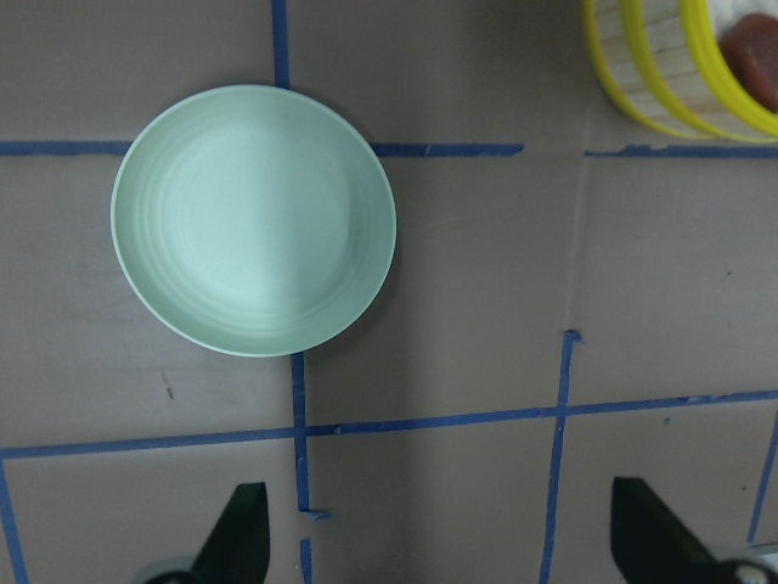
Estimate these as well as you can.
1. Determine the physical width of the plate.
A. 200 millimeters B. 358 millimeters
A
2. Tell me the distance from the viewpoint to the plate.
A. 427 millimeters B. 216 millimeters
A
